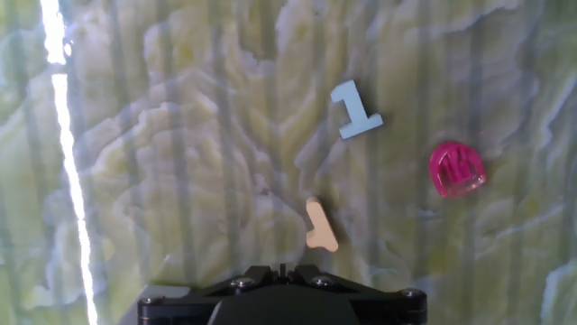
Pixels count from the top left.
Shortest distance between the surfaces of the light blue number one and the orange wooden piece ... 5.3 cm
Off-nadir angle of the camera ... 14 deg
